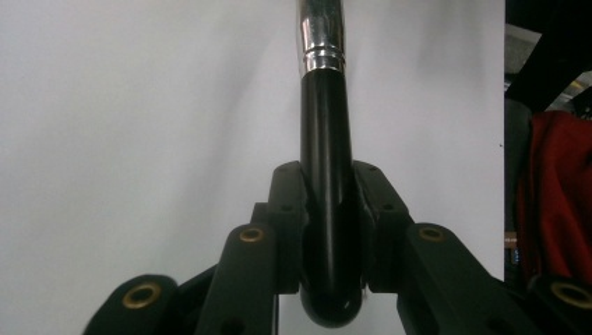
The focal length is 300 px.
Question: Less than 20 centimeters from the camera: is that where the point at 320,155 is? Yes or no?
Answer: yes

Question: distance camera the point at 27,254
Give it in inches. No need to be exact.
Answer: That's 5 inches.

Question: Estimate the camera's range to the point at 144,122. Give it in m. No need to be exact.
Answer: Somewhere near 0.18 meters.

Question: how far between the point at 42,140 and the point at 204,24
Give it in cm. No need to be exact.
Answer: About 13 centimeters.

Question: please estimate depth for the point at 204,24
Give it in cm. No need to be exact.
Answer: About 22 centimeters from the camera.

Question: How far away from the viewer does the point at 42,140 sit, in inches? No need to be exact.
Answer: Depth: 6 inches.

